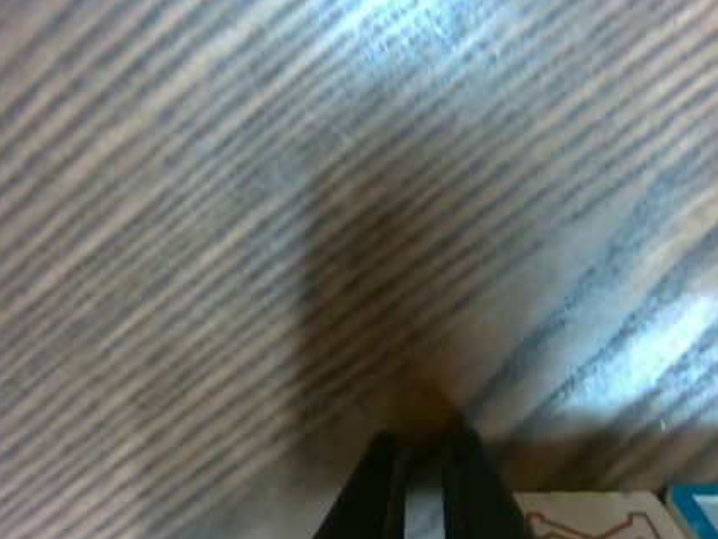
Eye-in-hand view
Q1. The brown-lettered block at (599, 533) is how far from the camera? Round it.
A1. The camera's distance to the brown-lettered block at (599, 533) comes out to 0.08 m.

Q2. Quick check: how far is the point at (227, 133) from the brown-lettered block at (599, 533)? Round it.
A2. From the point at (227, 133) to the brown-lettered block at (599, 533) it is 0.09 m.

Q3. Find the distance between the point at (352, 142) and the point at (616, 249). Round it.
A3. Between the point at (352, 142) and the point at (616, 249), the distance is 0.05 m.

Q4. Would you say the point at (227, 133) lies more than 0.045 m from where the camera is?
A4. yes

